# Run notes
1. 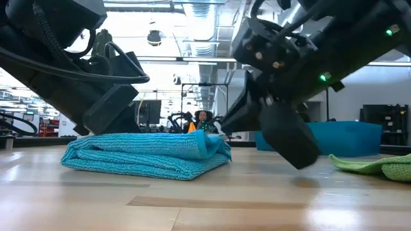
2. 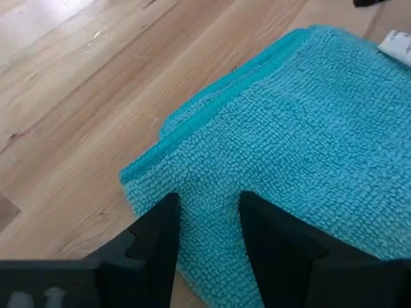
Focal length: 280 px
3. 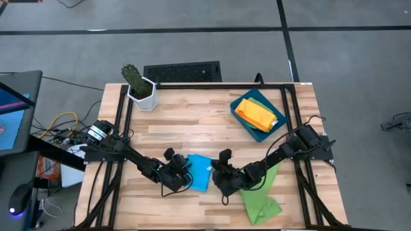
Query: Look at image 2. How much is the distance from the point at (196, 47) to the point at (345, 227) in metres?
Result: 0.127 m
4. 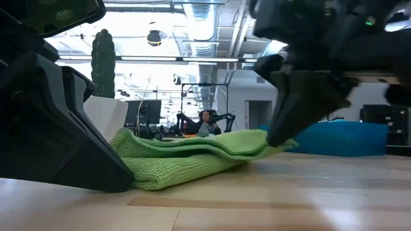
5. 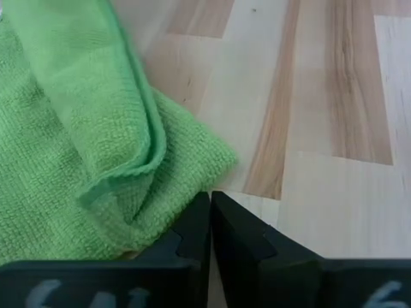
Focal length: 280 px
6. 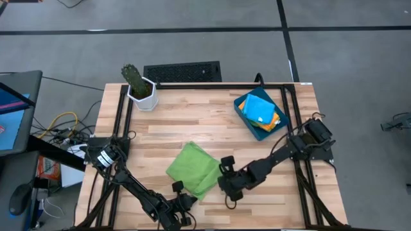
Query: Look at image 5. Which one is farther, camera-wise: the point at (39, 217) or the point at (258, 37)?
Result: The point at (258, 37)
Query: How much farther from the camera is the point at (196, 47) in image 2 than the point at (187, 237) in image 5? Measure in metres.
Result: 0.103 m
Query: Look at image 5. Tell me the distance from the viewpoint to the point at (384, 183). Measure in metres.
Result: 0.113 m
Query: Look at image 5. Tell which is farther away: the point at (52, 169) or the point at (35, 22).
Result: The point at (35, 22)
